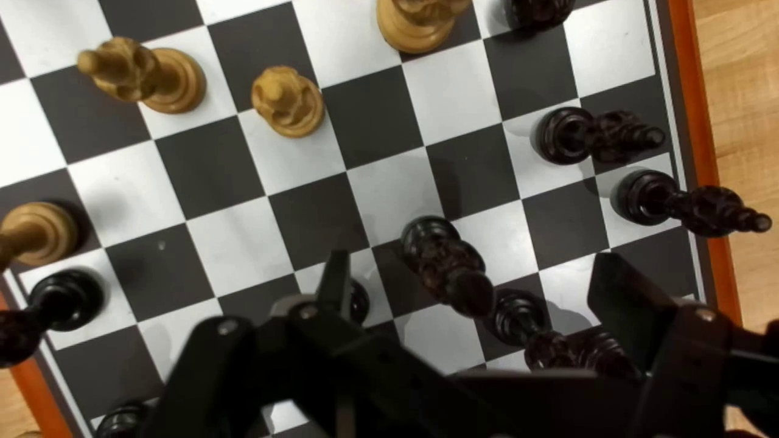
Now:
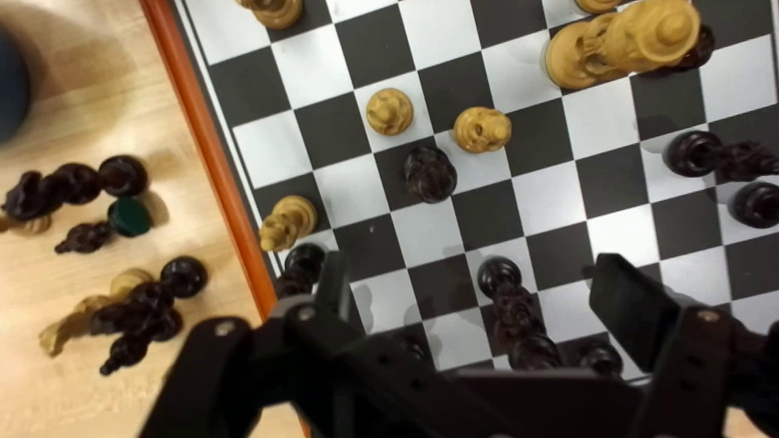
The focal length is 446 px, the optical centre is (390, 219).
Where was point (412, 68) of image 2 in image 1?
[200, 22]
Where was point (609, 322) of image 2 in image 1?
on the gripper
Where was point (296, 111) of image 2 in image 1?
[33, 80]
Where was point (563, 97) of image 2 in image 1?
[404, 65]
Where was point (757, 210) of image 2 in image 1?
[642, 203]
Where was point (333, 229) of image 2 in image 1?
[105, 248]
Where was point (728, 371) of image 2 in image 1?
on the gripper
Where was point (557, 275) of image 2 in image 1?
[416, 297]
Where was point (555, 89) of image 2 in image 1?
[393, 54]
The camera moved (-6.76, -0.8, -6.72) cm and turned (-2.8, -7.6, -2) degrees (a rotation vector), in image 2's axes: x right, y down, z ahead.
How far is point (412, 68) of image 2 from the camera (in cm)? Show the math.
In image 1: (200, 22)
Lens distortion: small
With the camera's turn undone = (200, 22) rotated by (2.8, 7.6, 2) degrees = (270, 0)
Parallax in x = 270 - 412 = -142 px
Pixels from centre = 270 - 390 = -120 px
Depth = (focal length × move right - pixels from centre × move ahead) / parallax = (446 × (-6.76) - (-120) × (-6.72)) / (-142) = (-3014.96 - 806.4) / (-142) = -3821.36 / (-142) = 26.9 cm
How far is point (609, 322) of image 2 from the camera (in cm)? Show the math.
In image 1: it moves with the camera, so can't triangulate
Depth by eye ≈ 14.9 cm
